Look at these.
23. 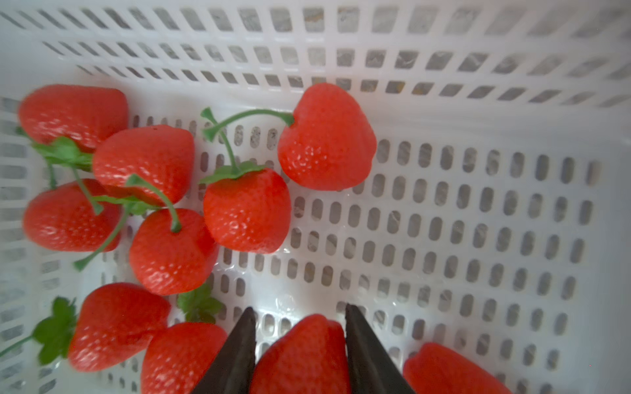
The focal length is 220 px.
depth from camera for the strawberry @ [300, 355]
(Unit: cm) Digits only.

6.7

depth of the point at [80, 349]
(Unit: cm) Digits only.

10.2

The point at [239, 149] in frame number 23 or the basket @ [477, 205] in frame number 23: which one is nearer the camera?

basket @ [477, 205] in frame number 23

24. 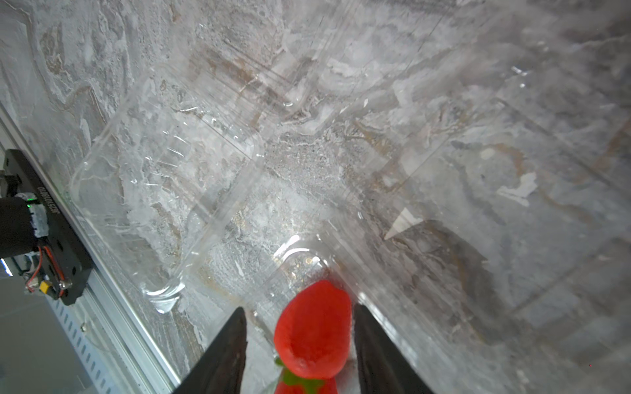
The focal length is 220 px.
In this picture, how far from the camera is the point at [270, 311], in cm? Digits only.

15.1

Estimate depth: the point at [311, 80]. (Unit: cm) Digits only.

12.8

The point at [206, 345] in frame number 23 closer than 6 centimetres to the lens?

no

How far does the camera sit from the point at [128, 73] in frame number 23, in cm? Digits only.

11.6

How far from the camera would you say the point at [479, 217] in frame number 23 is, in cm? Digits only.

10.3

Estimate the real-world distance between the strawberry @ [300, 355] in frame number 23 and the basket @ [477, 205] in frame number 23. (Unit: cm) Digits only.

9.9

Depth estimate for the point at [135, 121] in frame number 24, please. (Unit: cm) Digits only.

19.0

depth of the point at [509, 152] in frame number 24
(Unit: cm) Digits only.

9.6

